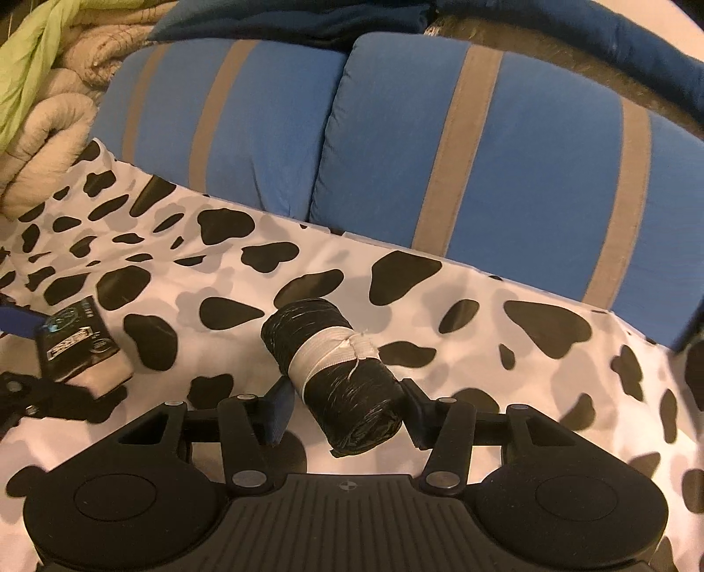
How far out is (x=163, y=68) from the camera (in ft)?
1.40

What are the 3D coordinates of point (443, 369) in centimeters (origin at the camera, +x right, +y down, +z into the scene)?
(8.9, 5.9, 29.6)

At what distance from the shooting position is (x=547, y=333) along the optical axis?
0.30 metres

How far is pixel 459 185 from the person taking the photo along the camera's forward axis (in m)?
0.34

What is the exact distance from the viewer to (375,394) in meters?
0.11

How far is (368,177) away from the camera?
394mm

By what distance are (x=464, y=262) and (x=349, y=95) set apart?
263 millimetres

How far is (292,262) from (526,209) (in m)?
0.29

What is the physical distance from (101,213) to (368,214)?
496 mm

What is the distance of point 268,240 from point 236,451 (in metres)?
0.40

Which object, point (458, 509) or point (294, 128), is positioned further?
point (294, 128)

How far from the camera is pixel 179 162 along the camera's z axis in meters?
0.47

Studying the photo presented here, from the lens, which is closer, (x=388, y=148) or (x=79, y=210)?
(x=388, y=148)

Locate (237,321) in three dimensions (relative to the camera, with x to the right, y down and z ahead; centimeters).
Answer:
(-11.4, 1.6, 32.6)

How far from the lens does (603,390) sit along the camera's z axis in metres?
0.24

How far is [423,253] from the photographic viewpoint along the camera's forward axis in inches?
15.37

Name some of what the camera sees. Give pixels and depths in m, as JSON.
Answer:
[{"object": "tissue pack", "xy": [81, 346], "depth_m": 0.123}, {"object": "black bag roll", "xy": [332, 372], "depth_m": 0.120}]

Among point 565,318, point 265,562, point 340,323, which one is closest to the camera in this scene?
point 265,562
